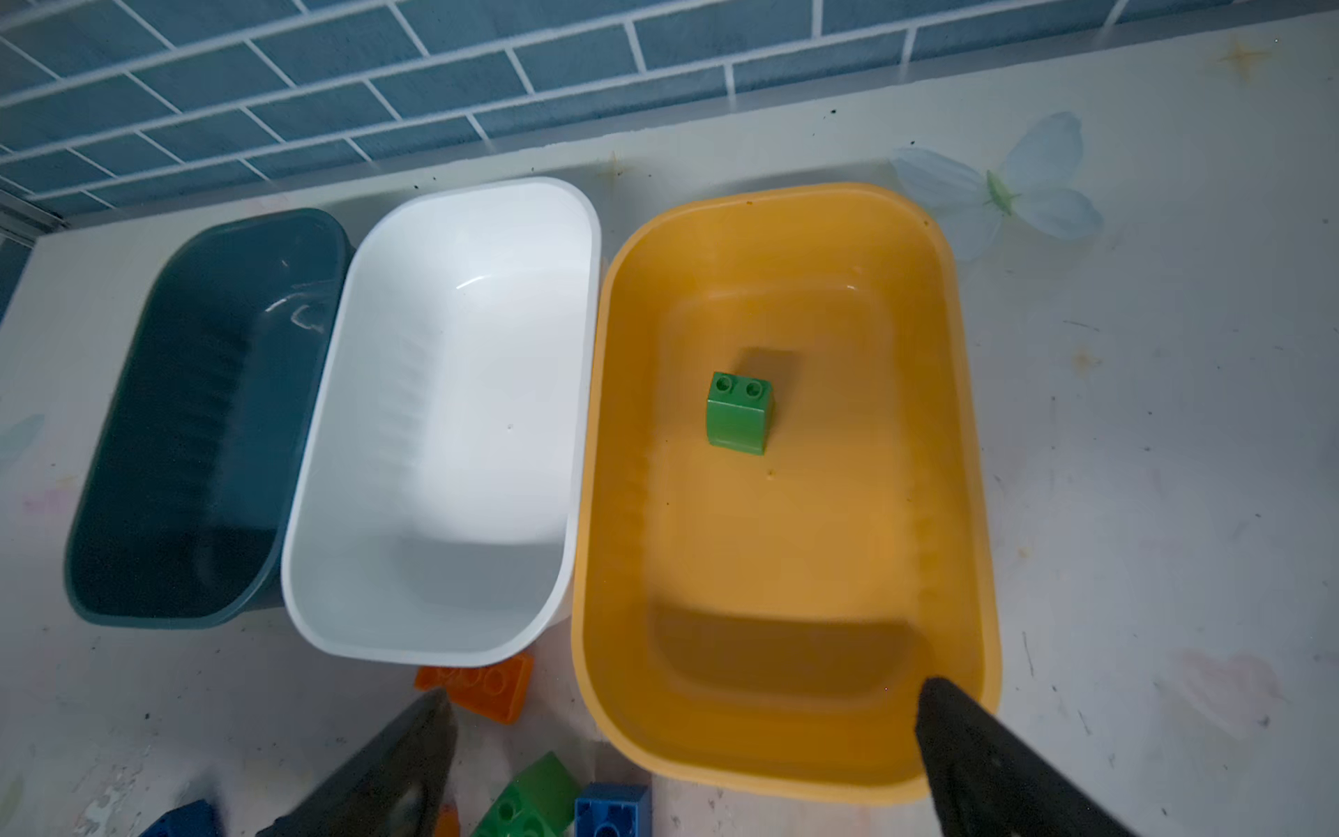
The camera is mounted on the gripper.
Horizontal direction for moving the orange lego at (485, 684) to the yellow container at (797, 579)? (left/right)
right
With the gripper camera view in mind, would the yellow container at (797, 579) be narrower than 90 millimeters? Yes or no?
no
